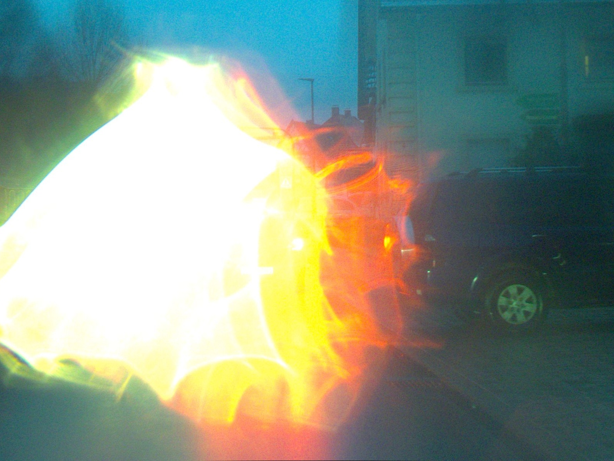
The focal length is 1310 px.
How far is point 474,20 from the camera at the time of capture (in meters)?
34.0

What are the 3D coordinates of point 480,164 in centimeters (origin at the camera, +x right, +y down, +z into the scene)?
(452, -171, 3421)

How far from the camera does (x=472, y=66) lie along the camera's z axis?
3398cm

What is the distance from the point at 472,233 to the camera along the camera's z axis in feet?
48.0

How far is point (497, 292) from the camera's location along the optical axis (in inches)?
576

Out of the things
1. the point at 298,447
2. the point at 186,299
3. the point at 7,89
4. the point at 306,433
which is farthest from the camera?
the point at 7,89

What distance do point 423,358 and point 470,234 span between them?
6.15 ft

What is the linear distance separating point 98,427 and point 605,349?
6.39m

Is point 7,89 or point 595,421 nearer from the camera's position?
point 595,421

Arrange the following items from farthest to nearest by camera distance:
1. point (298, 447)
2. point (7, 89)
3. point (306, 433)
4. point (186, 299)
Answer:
point (7, 89), point (186, 299), point (306, 433), point (298, 447)

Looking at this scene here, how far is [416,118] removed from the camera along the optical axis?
112 ft

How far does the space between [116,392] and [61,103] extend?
20328mm

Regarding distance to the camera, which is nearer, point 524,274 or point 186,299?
point 524,274

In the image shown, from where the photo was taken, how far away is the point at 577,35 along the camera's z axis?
111ft

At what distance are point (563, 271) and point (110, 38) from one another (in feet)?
173

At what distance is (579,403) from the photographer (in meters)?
9.95

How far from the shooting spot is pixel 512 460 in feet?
26.6

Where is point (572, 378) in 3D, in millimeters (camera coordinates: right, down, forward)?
(2293, 1265, 11342)

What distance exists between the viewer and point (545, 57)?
3394cm

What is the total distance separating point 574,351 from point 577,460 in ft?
17.9

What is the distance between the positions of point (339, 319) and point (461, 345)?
22.0 feet

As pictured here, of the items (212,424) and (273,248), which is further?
(273,248)

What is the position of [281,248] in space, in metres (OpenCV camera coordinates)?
(-0.41, 0.29, 21.23)
